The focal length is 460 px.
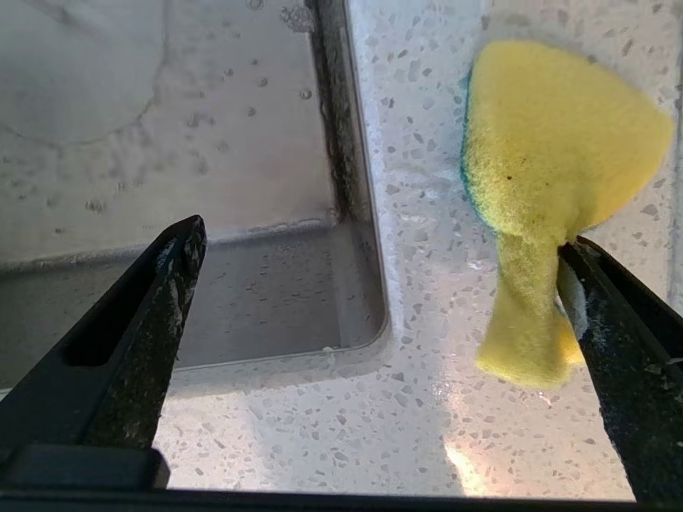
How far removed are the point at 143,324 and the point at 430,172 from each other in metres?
0.108

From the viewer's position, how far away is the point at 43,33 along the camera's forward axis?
347mm

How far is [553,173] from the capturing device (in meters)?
0.135

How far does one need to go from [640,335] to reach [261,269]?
0.247m

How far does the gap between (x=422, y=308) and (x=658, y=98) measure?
10.6 centimetres

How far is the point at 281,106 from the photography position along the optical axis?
36.3 cm

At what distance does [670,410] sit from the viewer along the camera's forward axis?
76mm

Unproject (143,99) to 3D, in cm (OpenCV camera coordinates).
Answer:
(-15.6, -12.3, 35.9)

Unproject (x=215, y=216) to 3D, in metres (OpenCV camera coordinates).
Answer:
(-0.104, -0.033, 0.381)

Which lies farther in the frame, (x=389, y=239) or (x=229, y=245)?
(x=229, y=245)

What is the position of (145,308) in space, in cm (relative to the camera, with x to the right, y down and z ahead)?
(-3.9, 1.1, 9.1)

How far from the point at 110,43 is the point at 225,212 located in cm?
15.4

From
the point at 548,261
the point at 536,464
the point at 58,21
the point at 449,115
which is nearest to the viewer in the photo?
the point at 548,261

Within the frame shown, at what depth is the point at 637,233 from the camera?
163mm

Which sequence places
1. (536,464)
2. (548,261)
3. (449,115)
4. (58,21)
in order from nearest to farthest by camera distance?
1. (548,261)
2. (449,115)
3. (536,464)
4. (58,21)

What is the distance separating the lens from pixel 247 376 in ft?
0.606

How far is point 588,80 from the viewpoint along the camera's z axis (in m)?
0.141

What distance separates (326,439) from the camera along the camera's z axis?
18.1cm

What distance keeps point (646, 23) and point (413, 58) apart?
7.7 cm

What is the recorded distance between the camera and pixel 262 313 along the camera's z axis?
244 mm

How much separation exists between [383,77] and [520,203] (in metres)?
0.062

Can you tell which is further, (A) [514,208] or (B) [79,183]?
(B) [79,183]

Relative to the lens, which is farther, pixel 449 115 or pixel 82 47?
pixel 82 47
